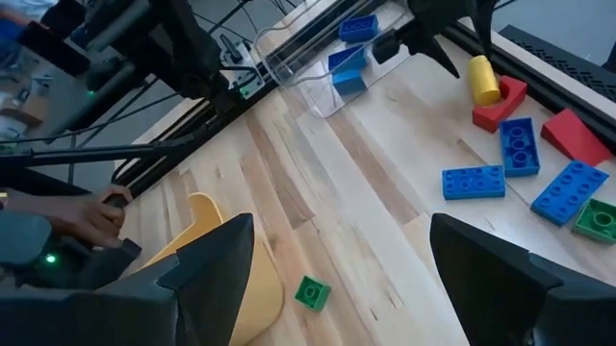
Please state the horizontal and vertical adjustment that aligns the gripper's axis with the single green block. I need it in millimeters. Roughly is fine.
Left 14 millimeters, down 219 millimeters.
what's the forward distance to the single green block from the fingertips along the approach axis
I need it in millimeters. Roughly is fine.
218 millimeters.
